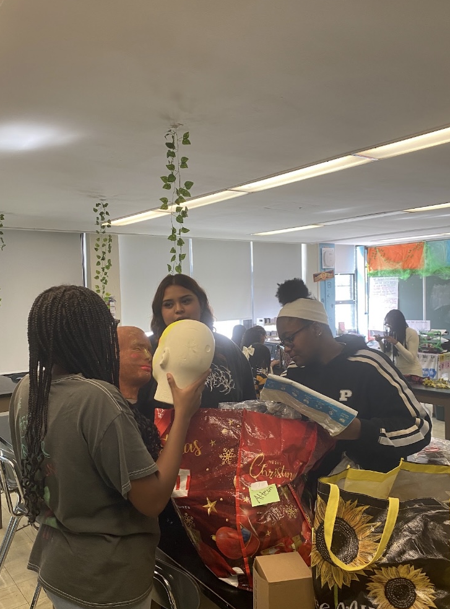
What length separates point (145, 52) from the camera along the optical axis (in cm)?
164

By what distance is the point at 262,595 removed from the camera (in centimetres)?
107

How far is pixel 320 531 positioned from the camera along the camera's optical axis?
3.43 feet

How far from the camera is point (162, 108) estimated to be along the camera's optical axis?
84.6 inches

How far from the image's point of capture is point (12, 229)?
5.69 m

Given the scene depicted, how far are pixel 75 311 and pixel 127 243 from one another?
5.71 metres

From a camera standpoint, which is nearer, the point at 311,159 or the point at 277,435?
the point at 277,435

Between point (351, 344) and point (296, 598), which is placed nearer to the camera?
point (296, 598)

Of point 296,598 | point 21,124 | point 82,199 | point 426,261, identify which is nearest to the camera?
point 296,598

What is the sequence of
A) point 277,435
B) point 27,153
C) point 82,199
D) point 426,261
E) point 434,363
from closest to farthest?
point 277,435 < point 27,153 < point 82,199 < point 434,363 < point 426,261

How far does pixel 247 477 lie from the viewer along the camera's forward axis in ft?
3.92

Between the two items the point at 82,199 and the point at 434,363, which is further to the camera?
the point at 434,363

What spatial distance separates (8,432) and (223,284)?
16.7 ft

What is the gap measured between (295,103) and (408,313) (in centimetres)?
782

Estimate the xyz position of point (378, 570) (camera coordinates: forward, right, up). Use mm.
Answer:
(949, 304, -528)

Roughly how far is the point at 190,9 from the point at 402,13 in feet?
2.03

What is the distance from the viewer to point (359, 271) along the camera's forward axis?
992cm

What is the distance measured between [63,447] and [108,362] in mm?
230

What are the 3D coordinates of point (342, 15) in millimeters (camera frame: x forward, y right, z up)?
(1453, 346, 849)

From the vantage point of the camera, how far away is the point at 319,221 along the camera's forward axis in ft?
19.7

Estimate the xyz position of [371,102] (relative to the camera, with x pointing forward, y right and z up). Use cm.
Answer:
(215, 64, 88)

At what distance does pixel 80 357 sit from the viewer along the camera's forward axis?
3.84 ft

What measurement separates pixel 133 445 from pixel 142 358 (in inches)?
16.1
